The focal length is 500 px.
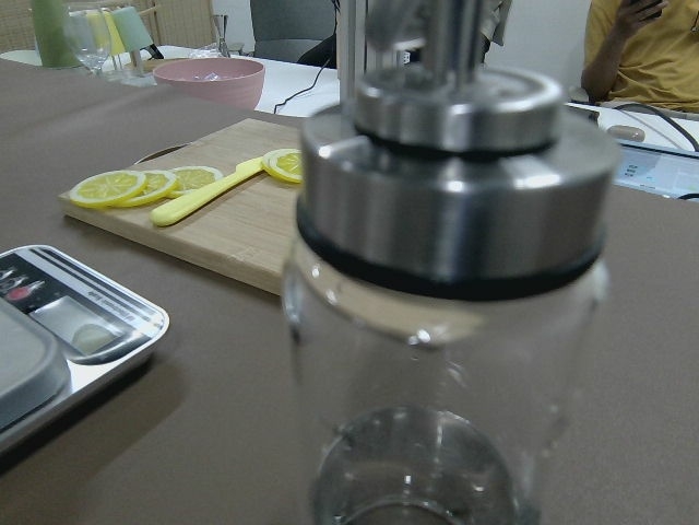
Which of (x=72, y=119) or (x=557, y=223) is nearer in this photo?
(x=557, y=223)

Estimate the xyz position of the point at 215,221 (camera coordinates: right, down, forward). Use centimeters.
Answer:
(-9.7, -2.8, 36.4)

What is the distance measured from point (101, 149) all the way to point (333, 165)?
505mm

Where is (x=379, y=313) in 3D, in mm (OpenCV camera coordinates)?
(8, 14, 137)

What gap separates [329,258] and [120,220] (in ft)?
0.980

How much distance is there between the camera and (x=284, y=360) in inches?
10.59

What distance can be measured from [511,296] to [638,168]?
2.301 ft

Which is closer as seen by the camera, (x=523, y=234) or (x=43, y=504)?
(x=523, y=234)

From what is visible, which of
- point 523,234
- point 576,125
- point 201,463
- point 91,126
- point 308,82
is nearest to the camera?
point 523,234

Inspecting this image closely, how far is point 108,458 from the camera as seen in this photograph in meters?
0.218

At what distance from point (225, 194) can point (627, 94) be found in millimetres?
1554

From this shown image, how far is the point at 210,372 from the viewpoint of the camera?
0.261m

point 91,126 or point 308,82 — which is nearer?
point 91,126

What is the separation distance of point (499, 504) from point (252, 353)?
14.6 centimetres

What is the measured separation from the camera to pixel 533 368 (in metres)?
0.155

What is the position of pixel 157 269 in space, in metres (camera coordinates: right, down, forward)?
(-0.131, 0.006, 0.342)

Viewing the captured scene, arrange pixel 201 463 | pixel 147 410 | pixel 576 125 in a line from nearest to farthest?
pixel 576 125, pixel 201 463, pixel 147 410

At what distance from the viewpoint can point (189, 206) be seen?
37.0 centimetres

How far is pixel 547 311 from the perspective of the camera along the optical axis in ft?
0.529

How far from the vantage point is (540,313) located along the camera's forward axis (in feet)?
0.522

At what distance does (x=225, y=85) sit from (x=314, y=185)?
2.586ft

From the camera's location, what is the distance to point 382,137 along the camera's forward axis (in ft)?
0.358

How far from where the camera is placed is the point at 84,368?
23.3 centimetres
